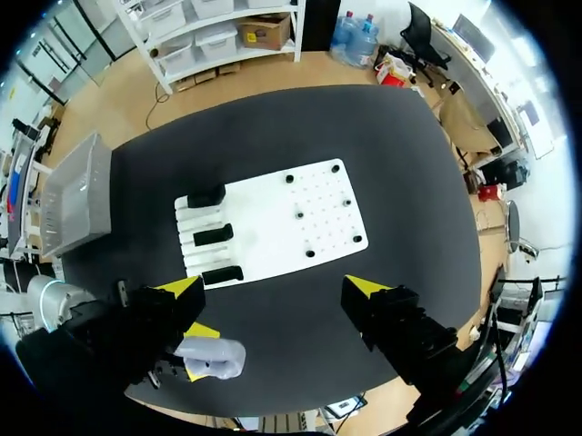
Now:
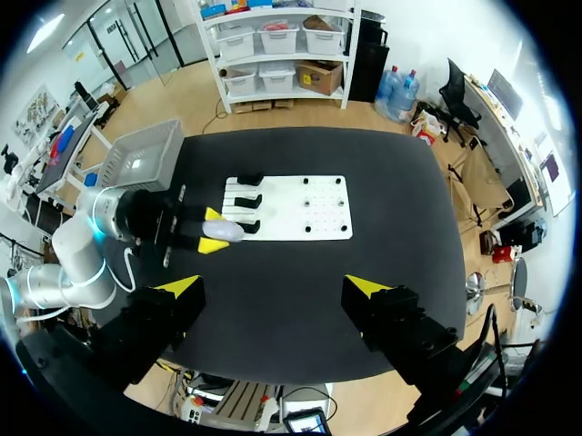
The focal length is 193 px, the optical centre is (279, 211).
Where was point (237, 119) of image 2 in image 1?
[181, 98]
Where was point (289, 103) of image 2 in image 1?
[235, 66]
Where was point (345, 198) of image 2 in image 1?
[349, 193]
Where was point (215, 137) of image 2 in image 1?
[147, 139]
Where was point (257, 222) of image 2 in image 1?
[237, 266]
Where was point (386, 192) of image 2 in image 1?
[395, 170]
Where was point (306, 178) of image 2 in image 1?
[288, 174]
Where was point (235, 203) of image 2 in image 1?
[197, 241]
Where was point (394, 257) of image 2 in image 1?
[416, 254]
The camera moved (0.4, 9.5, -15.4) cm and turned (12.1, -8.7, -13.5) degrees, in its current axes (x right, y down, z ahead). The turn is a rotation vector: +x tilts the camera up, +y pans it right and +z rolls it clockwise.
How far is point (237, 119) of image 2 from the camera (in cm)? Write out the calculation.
Same point in image 1: (181, 98)
Lens distortion: too large to triangulate
Depth ≈ 166.4 cm
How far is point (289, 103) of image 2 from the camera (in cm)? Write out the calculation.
Same point in image 1: (235, 66)
Lens distortion: too large to triangulate
Depth ≈ 162.9 cm
